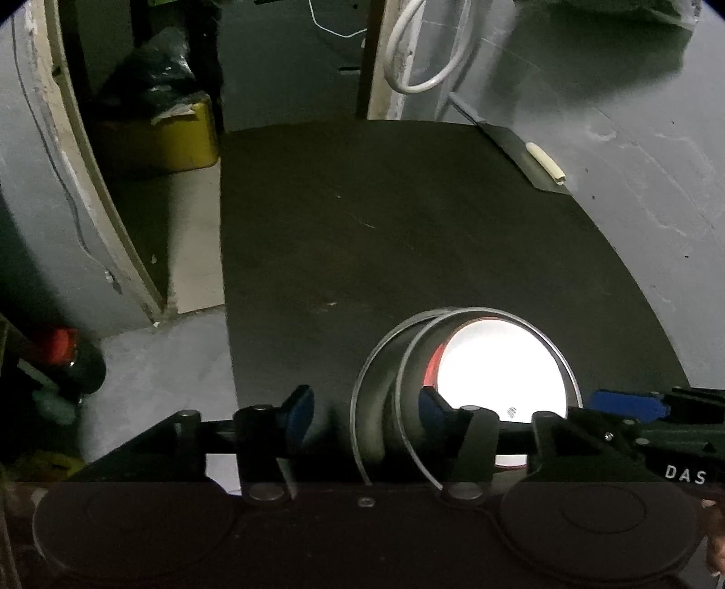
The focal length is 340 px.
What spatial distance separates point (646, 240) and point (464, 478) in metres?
0.453

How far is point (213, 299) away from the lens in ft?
3.588

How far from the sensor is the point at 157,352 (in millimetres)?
968

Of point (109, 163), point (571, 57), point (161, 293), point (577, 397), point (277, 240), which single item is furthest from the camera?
point (109, 163)

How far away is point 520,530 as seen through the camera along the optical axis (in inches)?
1.74

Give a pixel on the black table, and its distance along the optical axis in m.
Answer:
[408,226], 0.329 m

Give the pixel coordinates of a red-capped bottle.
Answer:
[63,354]

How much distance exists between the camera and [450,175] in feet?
1.287

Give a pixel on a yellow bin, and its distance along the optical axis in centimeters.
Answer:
[172, 135], 121.7 centimeters

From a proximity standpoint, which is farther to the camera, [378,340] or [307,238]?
[307,238]

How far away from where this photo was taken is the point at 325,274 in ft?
0.930

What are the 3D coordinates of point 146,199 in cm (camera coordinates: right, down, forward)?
(-105.8, -53.9, 131.0)

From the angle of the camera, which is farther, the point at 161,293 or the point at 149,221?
the point at 149,221

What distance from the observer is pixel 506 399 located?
16.7 cm

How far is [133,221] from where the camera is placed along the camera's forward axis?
1.230 meters

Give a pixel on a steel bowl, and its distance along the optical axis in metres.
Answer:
[408, 362], 0.181 metres

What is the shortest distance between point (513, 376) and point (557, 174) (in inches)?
16.21

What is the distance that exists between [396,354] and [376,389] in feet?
0.089

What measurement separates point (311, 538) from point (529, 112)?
2.052 ft

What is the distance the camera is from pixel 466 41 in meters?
0.494

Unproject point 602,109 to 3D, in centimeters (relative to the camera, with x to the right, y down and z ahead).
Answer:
(32.8, -28.2, 32.2)
